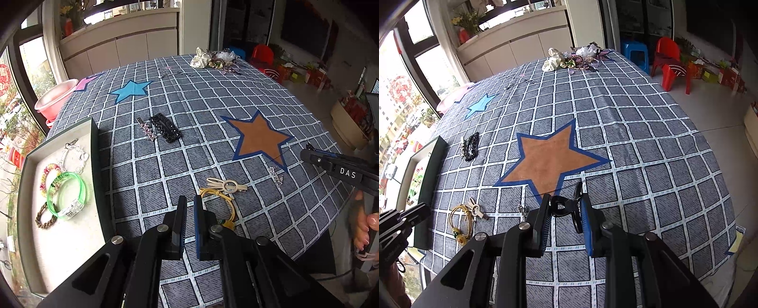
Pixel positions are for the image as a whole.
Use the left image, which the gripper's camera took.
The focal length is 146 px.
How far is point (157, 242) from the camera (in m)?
0.06
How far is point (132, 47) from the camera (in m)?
0.95
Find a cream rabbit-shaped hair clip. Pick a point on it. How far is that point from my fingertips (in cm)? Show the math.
Where the fingertips would meet: pixel (191, 200), depth ≈ 13.1 cm
Cream rabbit-shaped hair clip: pixel (226, 186), depth ≈ 18.6 cm
Ahead = object depth - fingertip depth = 18.6 - 13.1 = 5.5 cm
Right of the fingertips ≈ 4.6 cm
Down from the fingertips ≈ -0.3 cm
Total distance = √(ahead² + right² + down²) = √(5.5² + 4.6² + (-0.3)²) = 7.2 cm
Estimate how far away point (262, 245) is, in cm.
5.7
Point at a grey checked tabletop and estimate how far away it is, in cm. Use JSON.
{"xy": [165, 171], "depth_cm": 20.1}
